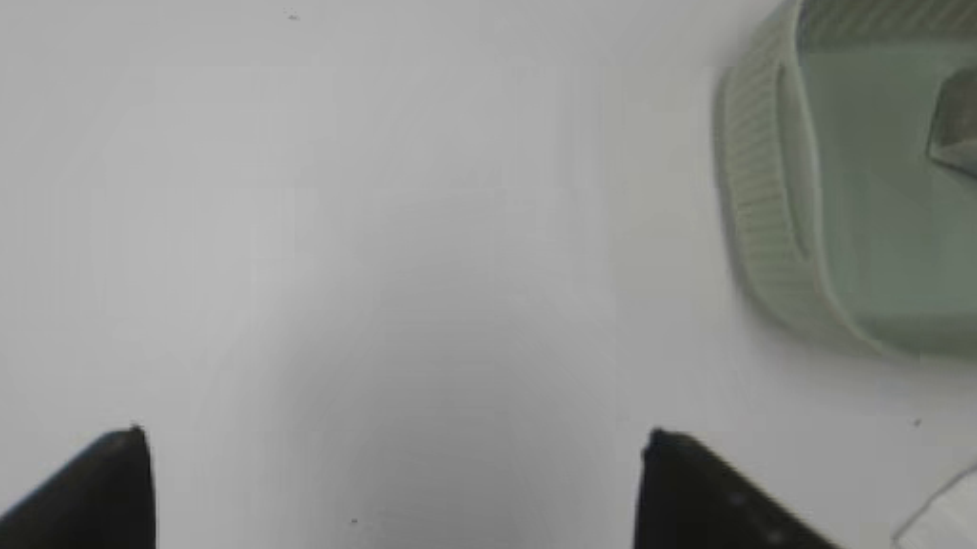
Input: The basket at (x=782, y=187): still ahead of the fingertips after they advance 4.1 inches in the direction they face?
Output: Yep.
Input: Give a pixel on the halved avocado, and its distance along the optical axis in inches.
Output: No halved avocado in view, so I can't say.
